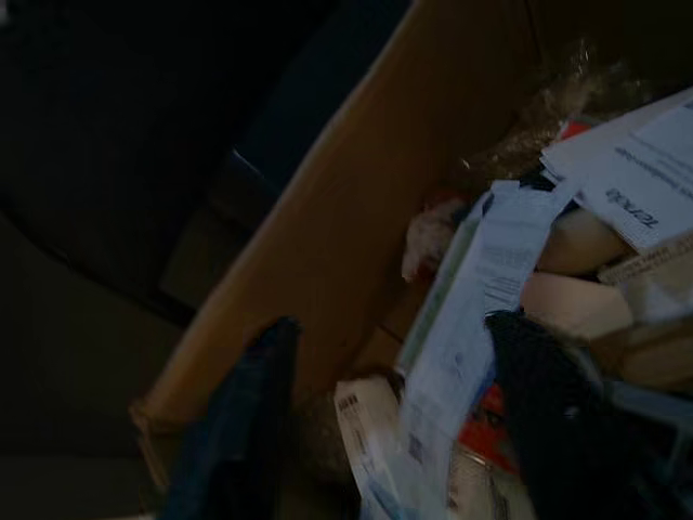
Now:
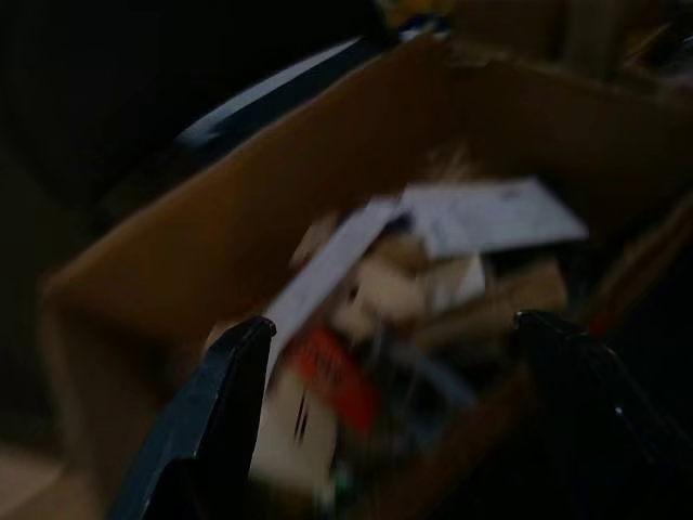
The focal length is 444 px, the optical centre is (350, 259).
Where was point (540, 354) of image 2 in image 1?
on the gripper
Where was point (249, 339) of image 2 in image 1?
on the gripper
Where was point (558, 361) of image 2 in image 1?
on the gripper
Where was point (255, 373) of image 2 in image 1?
on the gripper
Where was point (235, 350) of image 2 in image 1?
on the gripper
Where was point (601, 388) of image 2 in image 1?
on the gripper
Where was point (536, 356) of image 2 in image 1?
on the gripper
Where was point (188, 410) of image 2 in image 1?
on the gripper
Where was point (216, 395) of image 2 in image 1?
on the gripper
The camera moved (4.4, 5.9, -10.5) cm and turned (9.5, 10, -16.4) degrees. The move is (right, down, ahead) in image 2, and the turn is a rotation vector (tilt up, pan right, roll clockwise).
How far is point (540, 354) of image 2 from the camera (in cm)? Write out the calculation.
Match in image 1: it moves with the camera, so can't triangulate
Estimated depth ~ 9.7 cm
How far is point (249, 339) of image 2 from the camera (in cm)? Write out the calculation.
Match in image 1: it moves with the camera, so can't triangulate
Estimated depth ~ 9.0 cm
